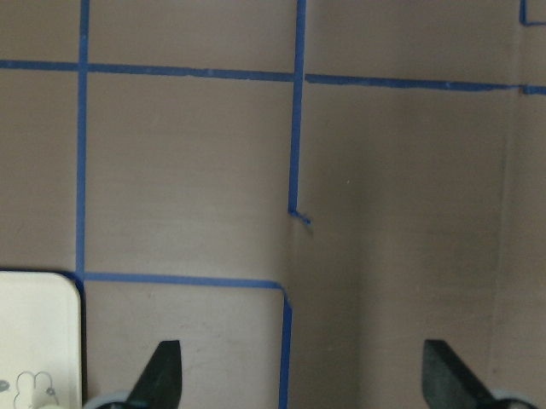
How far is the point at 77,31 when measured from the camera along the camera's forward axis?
0.440 metres

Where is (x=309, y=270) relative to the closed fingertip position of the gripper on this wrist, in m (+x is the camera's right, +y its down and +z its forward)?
(0.027, 0.017, 0.294)

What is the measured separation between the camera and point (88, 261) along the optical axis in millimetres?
454

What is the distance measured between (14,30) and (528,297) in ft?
2.161

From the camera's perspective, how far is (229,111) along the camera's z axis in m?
0.444

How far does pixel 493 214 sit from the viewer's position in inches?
17.76

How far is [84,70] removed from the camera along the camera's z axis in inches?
17.38

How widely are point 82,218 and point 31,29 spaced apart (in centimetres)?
21.9

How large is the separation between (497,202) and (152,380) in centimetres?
44.5

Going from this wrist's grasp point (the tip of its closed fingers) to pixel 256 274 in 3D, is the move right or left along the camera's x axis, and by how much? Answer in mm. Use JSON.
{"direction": "left", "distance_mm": 34}

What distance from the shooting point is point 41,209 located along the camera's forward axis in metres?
0.450

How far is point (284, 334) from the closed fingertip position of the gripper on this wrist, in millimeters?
312

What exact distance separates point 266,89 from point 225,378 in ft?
1.103

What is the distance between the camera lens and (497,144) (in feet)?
1.465

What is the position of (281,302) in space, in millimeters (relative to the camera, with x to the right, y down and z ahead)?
(8, 111, 456)

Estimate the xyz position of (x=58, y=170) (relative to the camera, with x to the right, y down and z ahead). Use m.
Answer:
(-0.245, -0.040, 0.448)

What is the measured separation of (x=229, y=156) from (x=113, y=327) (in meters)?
0.240

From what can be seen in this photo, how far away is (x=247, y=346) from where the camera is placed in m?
0.459

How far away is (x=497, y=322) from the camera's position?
0.458m

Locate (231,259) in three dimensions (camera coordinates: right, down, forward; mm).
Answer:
(-50, 61, 453)

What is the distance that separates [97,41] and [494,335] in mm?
563

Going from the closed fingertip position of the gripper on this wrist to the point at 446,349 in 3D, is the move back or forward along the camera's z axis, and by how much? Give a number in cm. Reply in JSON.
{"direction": "back", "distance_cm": 2.5}
